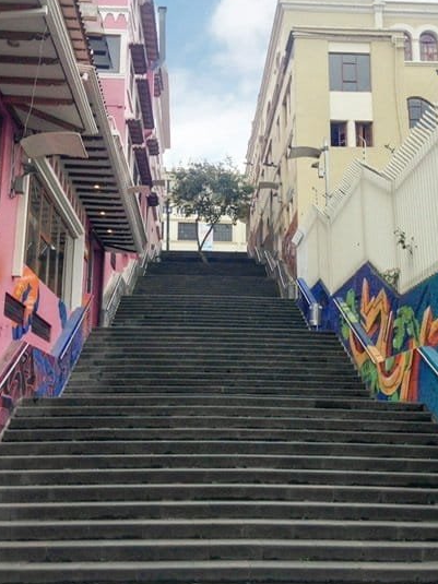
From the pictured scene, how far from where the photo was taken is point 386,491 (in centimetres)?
699

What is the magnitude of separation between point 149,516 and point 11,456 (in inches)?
77.8

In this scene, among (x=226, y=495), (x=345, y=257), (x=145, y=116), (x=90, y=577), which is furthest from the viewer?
(x=145, y=116)

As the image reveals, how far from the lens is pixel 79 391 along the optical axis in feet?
35.3

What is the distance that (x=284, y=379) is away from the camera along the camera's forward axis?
1118cm

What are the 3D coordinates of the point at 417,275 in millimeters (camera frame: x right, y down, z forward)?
(3055, -253, 9668)

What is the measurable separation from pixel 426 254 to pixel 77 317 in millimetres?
6534

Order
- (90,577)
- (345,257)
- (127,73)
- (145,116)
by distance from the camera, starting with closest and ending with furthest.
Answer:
(90,577) < (345,257) < (127,73) < (145,116)

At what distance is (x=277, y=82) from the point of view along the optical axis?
86.6ft

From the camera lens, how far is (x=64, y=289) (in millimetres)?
12644

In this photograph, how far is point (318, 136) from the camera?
70.9 feet

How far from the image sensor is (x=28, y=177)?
926cm

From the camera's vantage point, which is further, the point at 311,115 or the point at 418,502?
the point at 311,115

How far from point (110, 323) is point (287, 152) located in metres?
11.3

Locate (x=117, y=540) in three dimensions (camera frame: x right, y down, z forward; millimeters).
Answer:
(-993, 2434, 6226)

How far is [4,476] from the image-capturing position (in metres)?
7.08

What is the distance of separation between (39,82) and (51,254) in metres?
4.23

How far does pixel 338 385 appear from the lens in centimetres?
1099

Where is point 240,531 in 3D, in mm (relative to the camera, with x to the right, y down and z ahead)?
(219, 2396, 6374)

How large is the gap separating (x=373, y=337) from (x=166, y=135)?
31.6m

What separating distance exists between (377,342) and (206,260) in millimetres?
15977

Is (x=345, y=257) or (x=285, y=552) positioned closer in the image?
(x=285, y=552)

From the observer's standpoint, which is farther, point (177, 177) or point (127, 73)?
point (177, 177)
